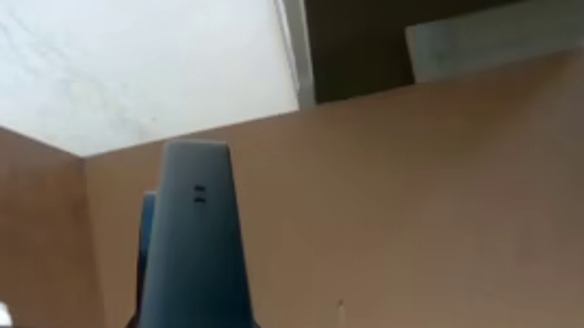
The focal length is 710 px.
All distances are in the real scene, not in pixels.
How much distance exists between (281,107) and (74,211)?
343 mm

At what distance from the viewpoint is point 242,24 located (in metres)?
0.642

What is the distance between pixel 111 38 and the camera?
0.598 metres

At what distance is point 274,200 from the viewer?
106.0cm

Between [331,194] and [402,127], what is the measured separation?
13.9cm

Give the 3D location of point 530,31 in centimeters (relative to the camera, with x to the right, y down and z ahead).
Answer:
(33.6, -18.9, 109.0)

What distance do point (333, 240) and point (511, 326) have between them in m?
0.264

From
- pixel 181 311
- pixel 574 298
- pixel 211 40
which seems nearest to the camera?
pixel 181 311

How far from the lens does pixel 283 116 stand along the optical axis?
1.072m

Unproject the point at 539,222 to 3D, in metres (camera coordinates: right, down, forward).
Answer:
(0.327, 0.081, 1.012)

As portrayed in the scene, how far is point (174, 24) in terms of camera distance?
0.602 meters

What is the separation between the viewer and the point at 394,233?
1.035 m

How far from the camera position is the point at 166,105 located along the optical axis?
0.872m

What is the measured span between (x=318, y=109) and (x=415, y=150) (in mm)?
152

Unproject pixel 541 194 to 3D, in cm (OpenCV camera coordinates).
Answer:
(33.1, 4.3, 101.5)

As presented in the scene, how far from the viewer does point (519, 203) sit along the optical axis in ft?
3.339

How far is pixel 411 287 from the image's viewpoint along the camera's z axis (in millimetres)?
1024

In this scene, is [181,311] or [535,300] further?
[535,300]

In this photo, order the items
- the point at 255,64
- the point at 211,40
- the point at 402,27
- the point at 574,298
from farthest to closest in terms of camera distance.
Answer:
1. the point at 402,27
2. the point at 574,298
3. the point at 255,64
4. the point at 211,40

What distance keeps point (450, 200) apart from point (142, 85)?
485mm

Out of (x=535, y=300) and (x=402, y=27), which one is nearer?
(x=535, y=300)

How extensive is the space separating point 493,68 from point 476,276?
29.1 centimetres

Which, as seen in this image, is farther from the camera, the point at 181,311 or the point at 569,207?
the point at 569,207
